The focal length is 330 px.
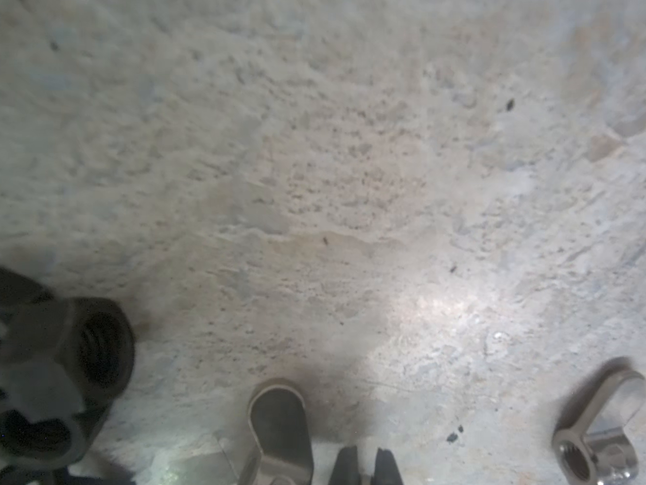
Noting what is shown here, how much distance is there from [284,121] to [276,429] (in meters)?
0.07

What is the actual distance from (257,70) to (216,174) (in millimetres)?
21

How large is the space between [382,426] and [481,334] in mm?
41

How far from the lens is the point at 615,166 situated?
7.5 centimetres

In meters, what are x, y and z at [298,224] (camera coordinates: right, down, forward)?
(-0.005, -0.003, 0.076)

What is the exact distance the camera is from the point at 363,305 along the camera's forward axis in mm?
84

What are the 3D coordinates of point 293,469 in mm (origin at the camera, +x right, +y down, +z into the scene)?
(-7, 56, 83)

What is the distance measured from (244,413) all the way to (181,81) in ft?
0.25

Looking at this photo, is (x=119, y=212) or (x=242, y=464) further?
(x=242, y=464)

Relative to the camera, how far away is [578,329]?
90 mm

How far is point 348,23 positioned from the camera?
6.5 cm

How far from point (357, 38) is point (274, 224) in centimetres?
3.9

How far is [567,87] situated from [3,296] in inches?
4.86

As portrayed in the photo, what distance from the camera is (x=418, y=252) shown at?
0.262ft

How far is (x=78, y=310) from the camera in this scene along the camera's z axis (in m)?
0.07

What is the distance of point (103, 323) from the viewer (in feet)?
0.24

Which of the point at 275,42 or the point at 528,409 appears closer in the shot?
the point at 275,42

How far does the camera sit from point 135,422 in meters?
0.09

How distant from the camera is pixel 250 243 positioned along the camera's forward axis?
0.253ft

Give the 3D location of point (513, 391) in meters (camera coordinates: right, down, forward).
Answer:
(0.063, 0.046, 0.096)
